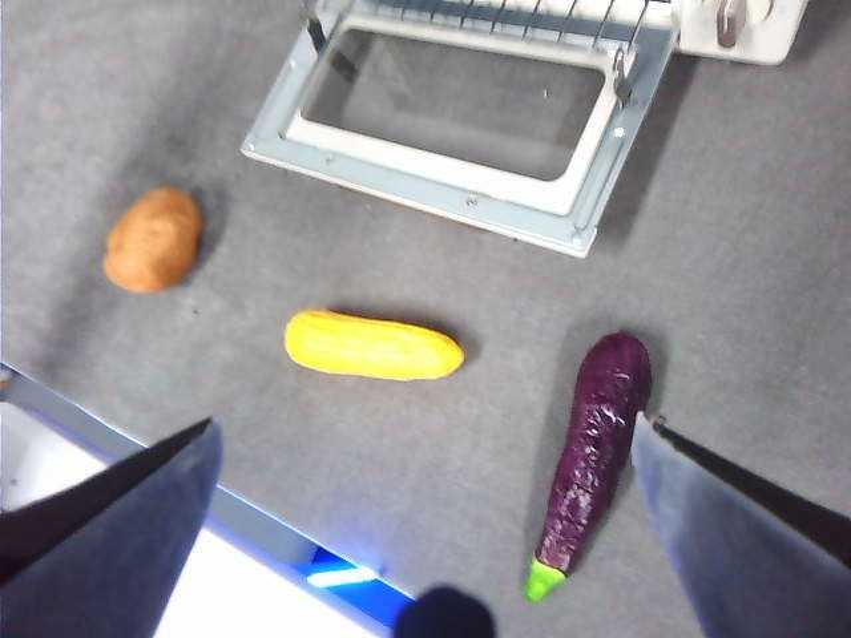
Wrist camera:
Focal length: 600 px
Prompt: What's the depth to the dark purple eggplant? No need to be exact.
Response: 14 inches

Prompt: What's the overall length of the dark purple eggplant? No need to be exact.
Response: 6 inches

Prompt: Am I right that the dark purple eggplant is wider than 3 inches? Answer yes or no.
Response: No

Prompt: How much distance separates the camera from the grey table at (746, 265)? No need to be exact.
Response: 15 inches

Prompt: What's the as-the-crow-flies distance from the corn cob at (375, 347) to the grey table? No need to be exact.
Response: 10 inches

